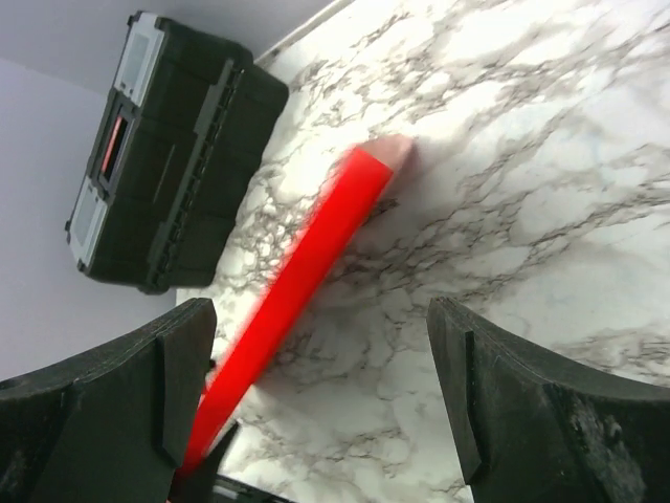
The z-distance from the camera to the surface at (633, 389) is seven centimetres.
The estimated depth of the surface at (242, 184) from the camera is seventy centimetres.
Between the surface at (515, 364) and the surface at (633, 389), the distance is two centimetres.
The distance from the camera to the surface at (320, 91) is sixty-two centimetres.
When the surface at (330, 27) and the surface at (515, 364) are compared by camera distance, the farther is the surface at (330, 27).
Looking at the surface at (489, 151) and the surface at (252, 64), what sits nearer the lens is the surface at (489, 151).
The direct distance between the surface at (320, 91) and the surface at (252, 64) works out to eleven centimetres.
